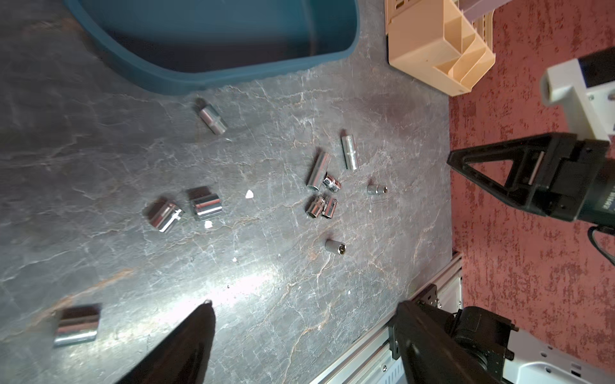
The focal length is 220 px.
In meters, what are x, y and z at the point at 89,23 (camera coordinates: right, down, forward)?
(-0.105, -0.077, 0.105)

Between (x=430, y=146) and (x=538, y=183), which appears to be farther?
(x=430, y=146)

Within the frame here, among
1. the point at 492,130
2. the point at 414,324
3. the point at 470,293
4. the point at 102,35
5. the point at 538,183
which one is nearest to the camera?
the point at 414,324

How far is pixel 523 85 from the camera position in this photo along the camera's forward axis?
52.8 centimetres

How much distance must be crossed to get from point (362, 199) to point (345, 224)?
5.5cm

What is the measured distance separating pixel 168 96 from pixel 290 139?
0.127m

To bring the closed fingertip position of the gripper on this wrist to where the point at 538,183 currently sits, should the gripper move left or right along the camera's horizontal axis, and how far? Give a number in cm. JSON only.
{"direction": "right", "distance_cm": 20.3}

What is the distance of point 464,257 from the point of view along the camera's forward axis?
0.657m

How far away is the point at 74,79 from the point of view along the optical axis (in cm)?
14.8

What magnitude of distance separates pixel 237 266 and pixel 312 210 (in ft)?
0.345

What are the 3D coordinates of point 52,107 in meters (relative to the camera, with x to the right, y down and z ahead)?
(-0.166, -0.052, 0.142)

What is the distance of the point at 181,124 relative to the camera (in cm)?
18.8

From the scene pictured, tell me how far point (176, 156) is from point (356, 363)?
37.9 cm

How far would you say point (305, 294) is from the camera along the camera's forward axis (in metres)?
0.278

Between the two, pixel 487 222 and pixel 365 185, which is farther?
pixel 487 222

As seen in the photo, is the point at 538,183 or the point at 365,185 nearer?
the point at 538,183

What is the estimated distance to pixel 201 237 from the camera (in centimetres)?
19.9

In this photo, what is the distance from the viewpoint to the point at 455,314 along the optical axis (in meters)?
0.388

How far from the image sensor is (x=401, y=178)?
43.2cm

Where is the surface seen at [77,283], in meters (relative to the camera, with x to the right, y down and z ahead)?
(-0.158, 0.060, 0.150)

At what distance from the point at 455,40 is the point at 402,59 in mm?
96

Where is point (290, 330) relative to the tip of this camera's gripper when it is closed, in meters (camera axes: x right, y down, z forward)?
(-0.018, 0.109, 0.168)

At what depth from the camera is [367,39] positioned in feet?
1.176

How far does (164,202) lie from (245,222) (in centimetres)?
7.5

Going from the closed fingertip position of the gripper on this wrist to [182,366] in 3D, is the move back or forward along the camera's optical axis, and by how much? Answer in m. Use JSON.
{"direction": "back", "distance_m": 0.023}

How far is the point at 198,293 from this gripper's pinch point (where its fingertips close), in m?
0.146

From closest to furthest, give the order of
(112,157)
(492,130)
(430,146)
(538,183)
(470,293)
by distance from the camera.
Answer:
(112,157), (538,183), (430,146), (492,130), (470,293)
